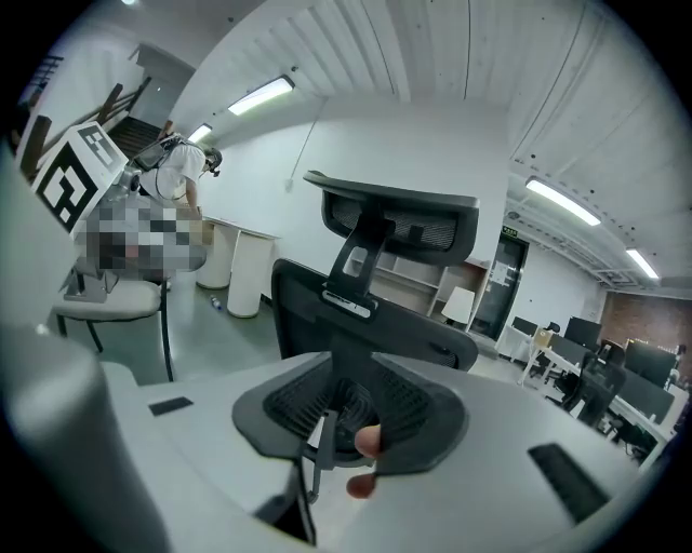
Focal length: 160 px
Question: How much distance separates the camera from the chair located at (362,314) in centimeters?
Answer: It's roughly 25.8 centimeters from the lens.

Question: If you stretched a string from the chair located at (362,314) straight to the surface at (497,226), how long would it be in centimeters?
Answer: Straight line: 125.9 centimeters.

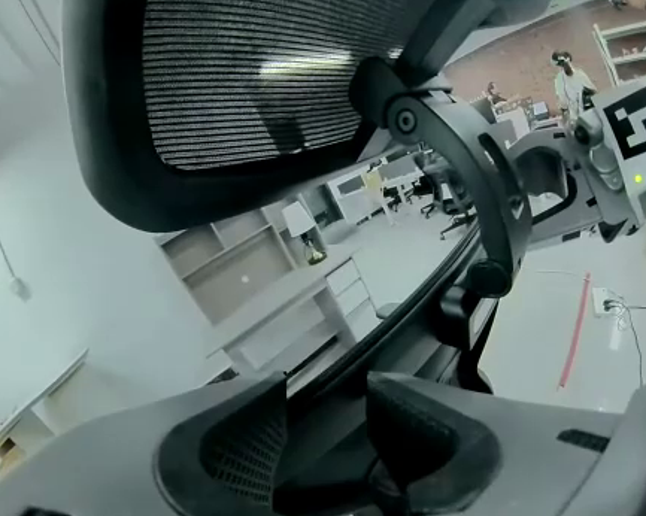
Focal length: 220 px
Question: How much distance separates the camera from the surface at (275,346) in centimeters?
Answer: It's roughly 142.2 centimeters from the lens.

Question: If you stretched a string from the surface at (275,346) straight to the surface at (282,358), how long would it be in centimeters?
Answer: Straight line: 9.6 centimeters.

